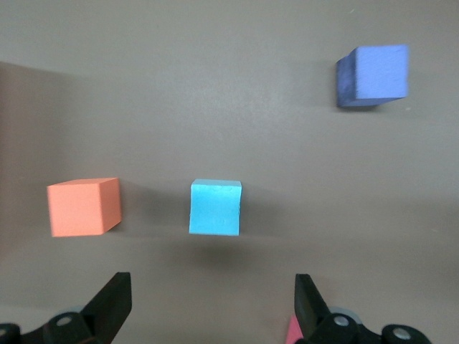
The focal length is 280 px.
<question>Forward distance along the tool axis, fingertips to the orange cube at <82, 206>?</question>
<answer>16.5 cm.</answer>
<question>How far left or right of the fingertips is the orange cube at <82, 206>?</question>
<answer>Left: 16.7 cm.</answer>
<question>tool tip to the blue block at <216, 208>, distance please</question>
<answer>17.0 cm.</answer>
